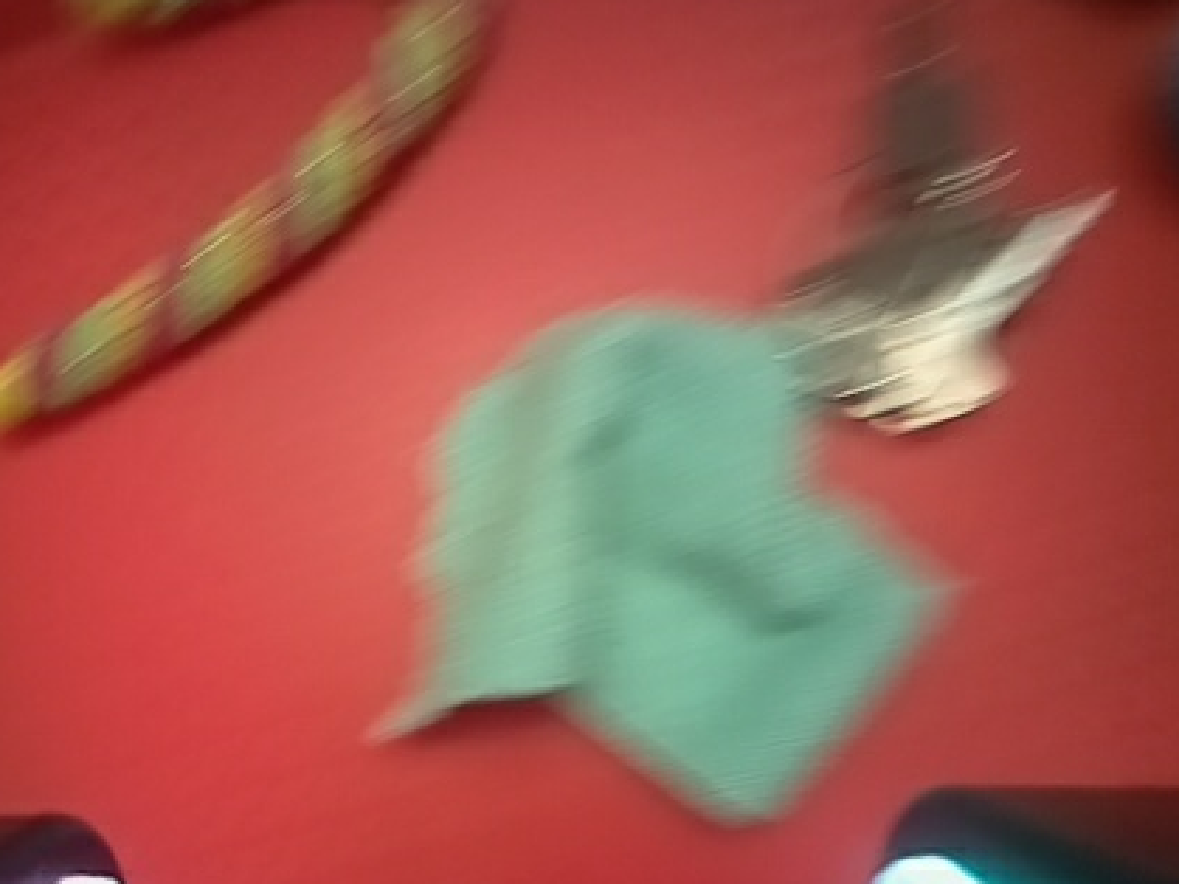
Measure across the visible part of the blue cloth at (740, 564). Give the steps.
True span ≈ 10.7 cm
Opposite edges: (433, 494), (935, 609)
Span in the image = √((935 − 433)² + (609 − 494)²) = 515 px
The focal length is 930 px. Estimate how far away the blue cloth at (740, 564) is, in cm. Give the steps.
Distance from the camera = focal length × true span / span in the image = 930 × 10.7 / 515 = 19.3 cm
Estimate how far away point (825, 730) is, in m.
0.187
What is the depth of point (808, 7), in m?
0.205
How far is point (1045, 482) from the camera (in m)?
0.189
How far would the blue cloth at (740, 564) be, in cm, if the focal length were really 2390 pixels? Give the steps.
Distance from the camera = focal length × true span / span in the image = 2390 × 10.7 / 515 = 49.7 cm
